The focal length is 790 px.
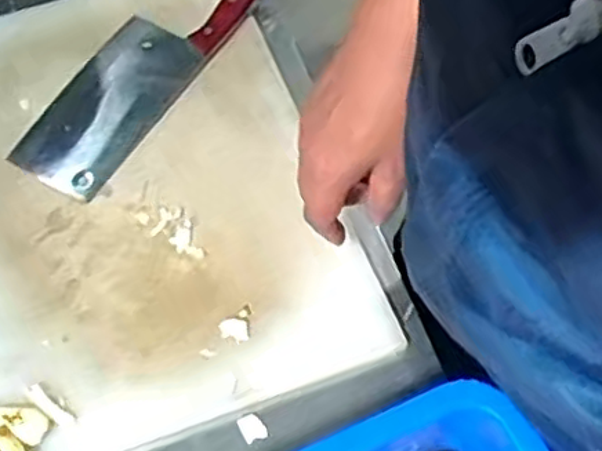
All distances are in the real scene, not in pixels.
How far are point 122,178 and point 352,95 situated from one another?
0.272 meters

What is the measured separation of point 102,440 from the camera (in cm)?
56.1

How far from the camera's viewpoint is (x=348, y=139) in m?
0.480

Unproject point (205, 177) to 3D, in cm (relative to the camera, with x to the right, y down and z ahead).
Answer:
(-8.1, -4.1, 66.5)

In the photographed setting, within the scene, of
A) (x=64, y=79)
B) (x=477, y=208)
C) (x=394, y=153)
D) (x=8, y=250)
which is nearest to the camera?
(x=477, y=208)

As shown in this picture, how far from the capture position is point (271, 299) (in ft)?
2.006

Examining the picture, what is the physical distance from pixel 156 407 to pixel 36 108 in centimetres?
30.7

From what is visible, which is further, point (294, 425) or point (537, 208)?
point (294, 425)

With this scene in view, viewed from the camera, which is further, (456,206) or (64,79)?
(64,79)

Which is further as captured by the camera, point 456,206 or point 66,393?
point 66,393

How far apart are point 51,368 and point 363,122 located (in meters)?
0.302

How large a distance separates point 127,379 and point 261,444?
0.110 m

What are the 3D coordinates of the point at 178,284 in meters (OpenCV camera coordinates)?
(-0.097, 0.047, 0.617)

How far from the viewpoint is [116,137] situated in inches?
27.20

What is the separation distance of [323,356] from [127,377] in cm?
14.8

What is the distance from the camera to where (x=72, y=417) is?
561mm

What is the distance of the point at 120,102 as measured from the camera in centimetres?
70.3

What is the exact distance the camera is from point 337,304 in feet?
2.004

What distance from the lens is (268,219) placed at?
643mm

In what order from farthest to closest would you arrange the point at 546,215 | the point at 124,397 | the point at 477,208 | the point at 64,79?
the point at 64,79 > the point at 124,397 > the point at 477,208 > the point at 546,215

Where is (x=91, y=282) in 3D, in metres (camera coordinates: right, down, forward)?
(-0.167, 0.045, 0.621)

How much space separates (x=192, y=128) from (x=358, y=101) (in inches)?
10.34

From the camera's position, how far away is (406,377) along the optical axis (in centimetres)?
59.5
